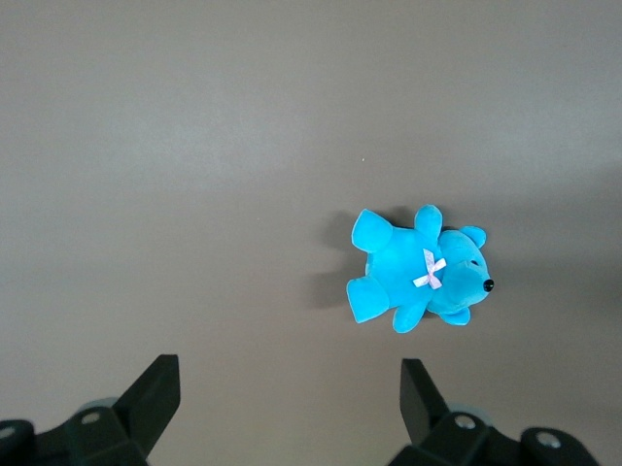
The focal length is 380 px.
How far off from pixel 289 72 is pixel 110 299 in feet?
1.43

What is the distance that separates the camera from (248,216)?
1.820 feet

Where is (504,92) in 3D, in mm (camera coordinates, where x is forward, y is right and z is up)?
(508, 259, 198)

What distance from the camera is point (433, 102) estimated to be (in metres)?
0.51

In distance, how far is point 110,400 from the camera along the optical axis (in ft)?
2.01

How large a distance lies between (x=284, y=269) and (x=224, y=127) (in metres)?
0.22

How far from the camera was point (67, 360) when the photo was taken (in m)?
0.61

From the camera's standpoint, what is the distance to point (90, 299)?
1.930 feet

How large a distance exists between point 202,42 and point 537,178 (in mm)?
501

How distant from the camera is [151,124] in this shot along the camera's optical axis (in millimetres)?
537

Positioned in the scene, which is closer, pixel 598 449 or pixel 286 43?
pixel 286 43

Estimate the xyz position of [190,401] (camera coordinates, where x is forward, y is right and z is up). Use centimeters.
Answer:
(62.4, -20.6, -27.2)

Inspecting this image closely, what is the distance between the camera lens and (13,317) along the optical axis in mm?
603

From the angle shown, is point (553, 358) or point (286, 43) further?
point (553, 358)

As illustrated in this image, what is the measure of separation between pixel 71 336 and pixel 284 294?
0.35m

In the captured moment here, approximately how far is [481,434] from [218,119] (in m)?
0.52

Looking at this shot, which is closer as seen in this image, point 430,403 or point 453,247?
point 430,403

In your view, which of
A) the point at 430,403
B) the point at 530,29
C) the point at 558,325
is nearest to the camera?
the point at 430,403

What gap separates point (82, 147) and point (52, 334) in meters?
0.31

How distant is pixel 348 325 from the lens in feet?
1.91

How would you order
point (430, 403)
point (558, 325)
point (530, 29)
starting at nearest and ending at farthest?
point (430, 403) → point (530, 29) → point (558, 325)

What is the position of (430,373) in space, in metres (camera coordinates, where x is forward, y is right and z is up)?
(0.595, 0.184, -0.215)

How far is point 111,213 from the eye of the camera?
0.56 metres
